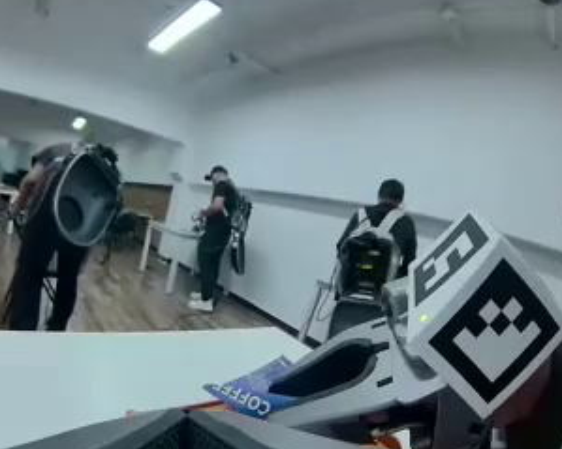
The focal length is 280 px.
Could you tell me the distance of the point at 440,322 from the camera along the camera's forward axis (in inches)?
4.87

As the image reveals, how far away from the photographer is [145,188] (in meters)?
4.889

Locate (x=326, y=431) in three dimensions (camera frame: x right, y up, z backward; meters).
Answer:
(0.036, -0.126, -0.156)

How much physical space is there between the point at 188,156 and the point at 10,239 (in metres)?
3.085

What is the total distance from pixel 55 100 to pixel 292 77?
10.016 feet

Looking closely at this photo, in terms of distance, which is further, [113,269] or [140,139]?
[140,139]

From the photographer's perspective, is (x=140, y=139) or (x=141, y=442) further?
(x=140, y=139)

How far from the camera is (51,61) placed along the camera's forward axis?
2725mm

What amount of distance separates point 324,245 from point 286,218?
22.24 inches

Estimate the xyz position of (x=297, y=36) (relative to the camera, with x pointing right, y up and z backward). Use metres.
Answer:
(0.286, 2.039, -3.006)

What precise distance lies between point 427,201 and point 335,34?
187.2 cm

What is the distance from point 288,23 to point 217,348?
10.994 feet

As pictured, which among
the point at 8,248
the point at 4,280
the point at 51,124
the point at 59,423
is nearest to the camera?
the point at 59,423

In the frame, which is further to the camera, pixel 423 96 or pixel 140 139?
pixel 140 139

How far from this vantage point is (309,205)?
3.121 meters

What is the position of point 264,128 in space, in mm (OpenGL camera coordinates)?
(-176, 1210, -3638)

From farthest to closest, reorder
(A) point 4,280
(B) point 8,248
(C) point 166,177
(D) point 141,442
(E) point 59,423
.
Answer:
(C) point 166,177
(B) point 8,248
(A) point 4,280
(E) point 59,423
(D) point 141,442

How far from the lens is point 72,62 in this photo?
9.629 feet

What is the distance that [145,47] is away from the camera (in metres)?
3.501

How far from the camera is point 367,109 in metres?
2.825

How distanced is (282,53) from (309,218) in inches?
78.94

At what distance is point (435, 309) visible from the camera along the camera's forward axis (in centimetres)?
13.0

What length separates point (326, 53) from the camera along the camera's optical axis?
3.160 m
